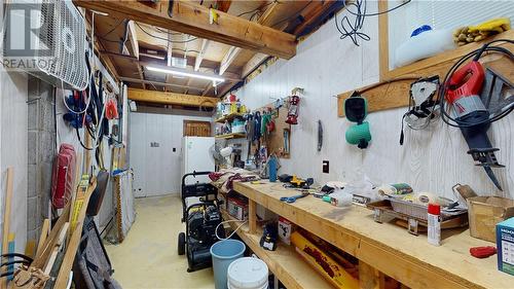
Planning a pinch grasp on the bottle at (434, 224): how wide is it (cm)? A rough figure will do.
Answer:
About 5 cm.
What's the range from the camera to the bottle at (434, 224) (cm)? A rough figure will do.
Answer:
About 108 cm.
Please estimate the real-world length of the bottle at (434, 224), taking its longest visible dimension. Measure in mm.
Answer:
About 177 mm.
